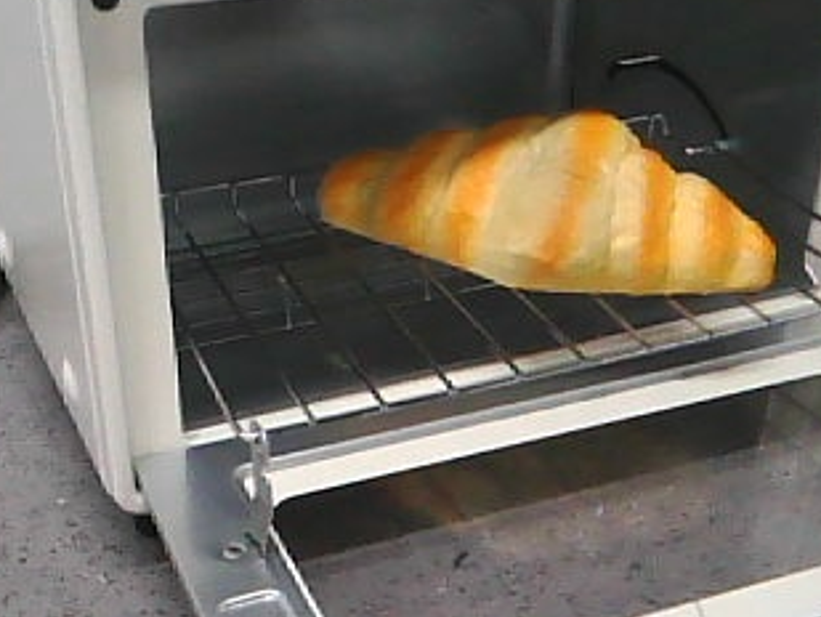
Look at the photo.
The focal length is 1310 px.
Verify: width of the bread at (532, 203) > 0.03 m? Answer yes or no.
Yes
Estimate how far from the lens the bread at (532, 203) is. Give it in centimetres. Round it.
43
